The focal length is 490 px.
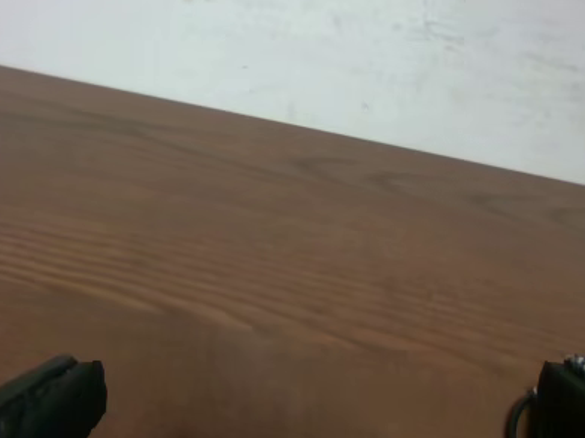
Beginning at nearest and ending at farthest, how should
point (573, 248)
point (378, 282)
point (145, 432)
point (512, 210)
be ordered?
1. point (145, 432)
2. point (378, 282)
3. point (573, 248)
4. point (512, 210)

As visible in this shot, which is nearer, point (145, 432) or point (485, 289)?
point (145, 432)

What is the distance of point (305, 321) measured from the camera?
33.9cm

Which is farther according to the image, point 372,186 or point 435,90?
point 435,90

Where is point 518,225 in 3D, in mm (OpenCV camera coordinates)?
(240, 7, 499)

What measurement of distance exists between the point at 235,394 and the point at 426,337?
0.469 feet

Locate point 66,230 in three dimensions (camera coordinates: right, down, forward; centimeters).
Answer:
(-17.4, 0.9, 38.5)

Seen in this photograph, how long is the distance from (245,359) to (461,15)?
445 mm

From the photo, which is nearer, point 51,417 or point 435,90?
point 51,417

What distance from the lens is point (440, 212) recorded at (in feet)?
1.634

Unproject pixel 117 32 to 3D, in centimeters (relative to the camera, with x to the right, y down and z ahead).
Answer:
(-20.9, -22.4, 59.0)

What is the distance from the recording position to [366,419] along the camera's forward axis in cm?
28.1

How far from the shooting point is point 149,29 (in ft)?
1.910

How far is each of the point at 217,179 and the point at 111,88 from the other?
0.248 metres

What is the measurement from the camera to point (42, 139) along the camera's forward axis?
497 mm

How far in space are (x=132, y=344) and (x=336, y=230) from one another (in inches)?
8.14

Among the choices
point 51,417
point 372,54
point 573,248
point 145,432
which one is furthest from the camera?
point 372,54

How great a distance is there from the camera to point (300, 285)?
1.216ft

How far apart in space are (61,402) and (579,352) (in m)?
0.377

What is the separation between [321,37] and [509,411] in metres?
0.437

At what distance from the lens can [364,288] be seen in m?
0.378

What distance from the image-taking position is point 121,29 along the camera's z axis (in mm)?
587

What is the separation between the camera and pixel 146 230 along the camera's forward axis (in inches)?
15.75
